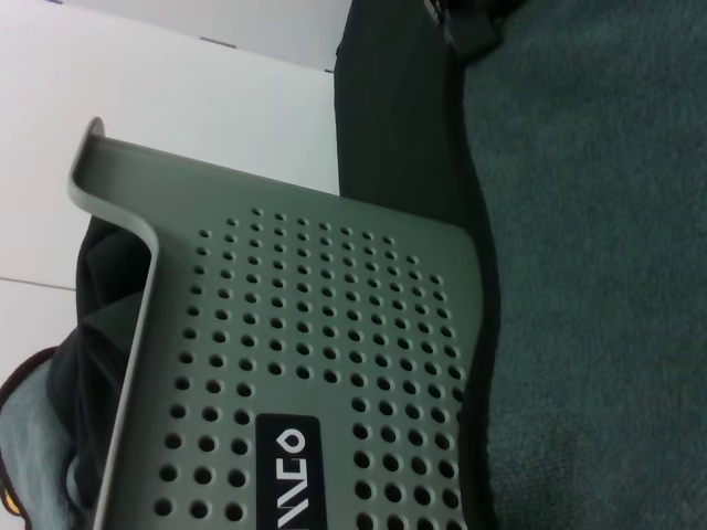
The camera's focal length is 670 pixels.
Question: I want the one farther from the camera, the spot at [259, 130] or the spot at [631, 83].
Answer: spot at [259, 130]

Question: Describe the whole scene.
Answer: A grey-green plastic basket with rows of round holes and a black label fills much of the view, with dark fabric at its open side. A dark teal textile surface with a black edge lies to the right. Plain white panels are visible in the upper left.

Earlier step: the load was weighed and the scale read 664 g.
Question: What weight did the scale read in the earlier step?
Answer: 664 g

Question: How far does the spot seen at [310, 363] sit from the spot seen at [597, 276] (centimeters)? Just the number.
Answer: 9.8

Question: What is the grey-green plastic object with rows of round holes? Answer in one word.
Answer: Basket

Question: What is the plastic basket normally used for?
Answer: Holding laundry or other items

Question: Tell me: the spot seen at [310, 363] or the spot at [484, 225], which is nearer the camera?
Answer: spot seen at [310, 363]

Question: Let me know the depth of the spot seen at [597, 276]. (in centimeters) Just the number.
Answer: 21.9

